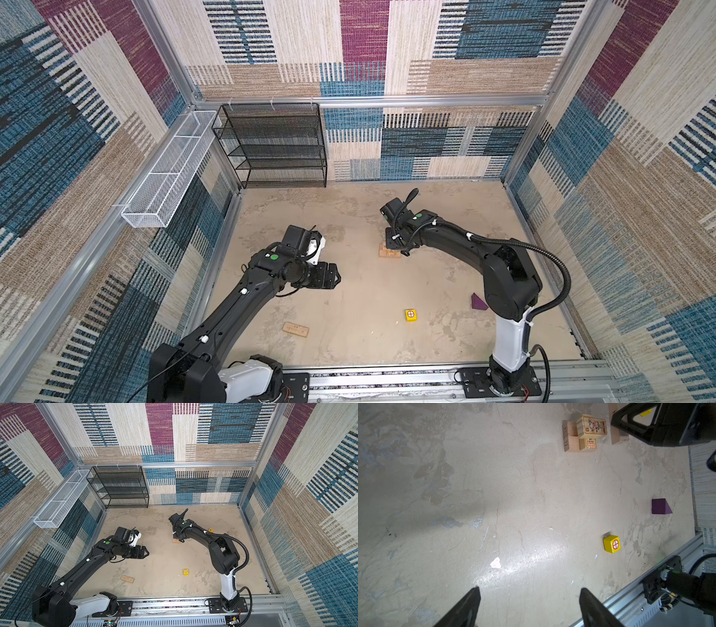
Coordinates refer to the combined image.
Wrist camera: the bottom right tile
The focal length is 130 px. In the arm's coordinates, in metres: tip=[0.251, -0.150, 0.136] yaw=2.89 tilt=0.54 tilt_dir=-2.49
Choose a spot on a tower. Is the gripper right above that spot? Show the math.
Tower: at (584, 432)
Going straight down, the gripper lands at: (502, 539)
Gap right in the image ≈ 0.138 m
Gap up in the image ≈ 0.173 m
Image right, in the arm's axes = (cos(yaw), sin(yaw)) = (cos(2.89), sin(2.89)) = (-0.969, 0.249)
Image up, in the arm's axes = (-sin(yaw), cos(yaw)) = (-0.249, -0.969)
Move = gap right × image right + gap up × image up = 0.138 × (-0.969, 0.249) + 0.173 × (-0.249, -0.969) = (-0.177, -0.133) m
Goal = tip + move = (0.251, -0.150) + (-0.177, -0.133) = (0.074, -0.283) m
Distance to move = √((-0.177)² + (-0.133)²) = 0.221 m
Lined up (within 0.02 m)? 0.221 ≥ 0.02, so no
